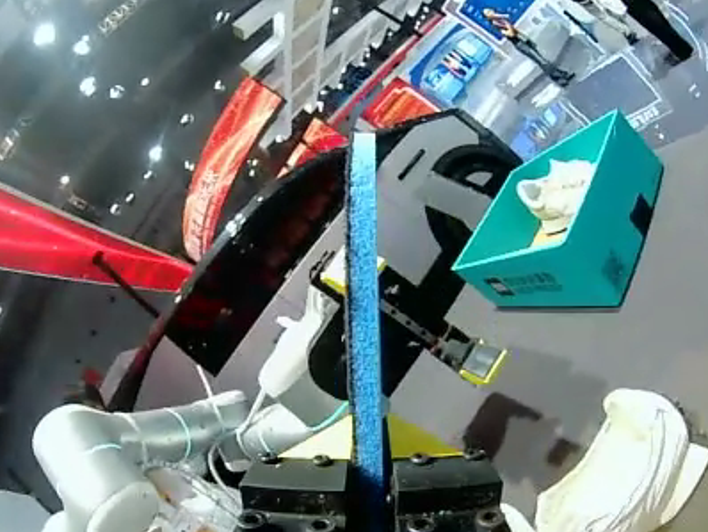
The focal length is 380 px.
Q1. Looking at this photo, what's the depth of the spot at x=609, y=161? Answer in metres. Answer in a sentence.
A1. That's 0.5 meters.

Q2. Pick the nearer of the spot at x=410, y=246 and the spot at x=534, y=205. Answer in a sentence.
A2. It's the spot at x=534, y=205.

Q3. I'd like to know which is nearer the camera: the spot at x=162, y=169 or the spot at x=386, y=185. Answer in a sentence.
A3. The spot at x=386, y=185 sits closer.

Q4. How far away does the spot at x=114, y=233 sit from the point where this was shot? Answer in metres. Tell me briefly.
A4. About 5.9 meters from the camera.

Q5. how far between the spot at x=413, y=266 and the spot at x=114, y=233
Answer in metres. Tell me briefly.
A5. Looks like 5.8 meters.

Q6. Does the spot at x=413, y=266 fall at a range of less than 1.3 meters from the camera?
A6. No.

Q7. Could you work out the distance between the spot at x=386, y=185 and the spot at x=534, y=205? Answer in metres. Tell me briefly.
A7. Roughly 2.2 meters in a straight line.

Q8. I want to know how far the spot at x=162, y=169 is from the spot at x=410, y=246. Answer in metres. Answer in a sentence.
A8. It comes to 5.4 meters.

